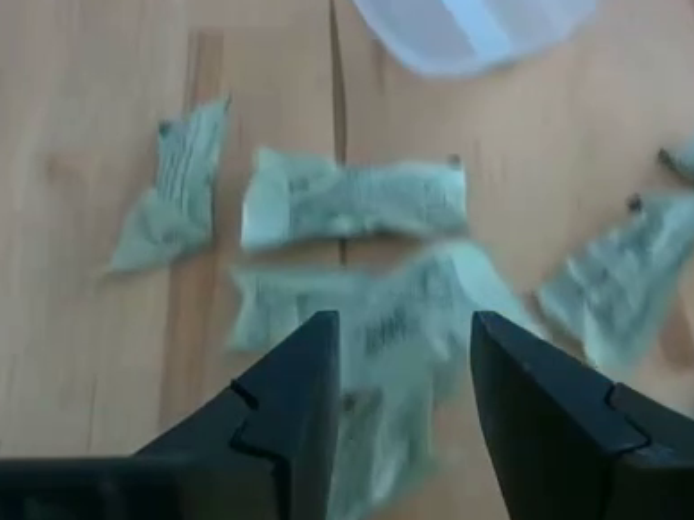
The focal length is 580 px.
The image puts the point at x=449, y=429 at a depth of 13 cm.
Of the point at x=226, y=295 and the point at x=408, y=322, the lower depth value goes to the point at x=408, y=322.
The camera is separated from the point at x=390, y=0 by 17 cm.
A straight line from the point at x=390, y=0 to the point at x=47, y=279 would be 12 cm long.
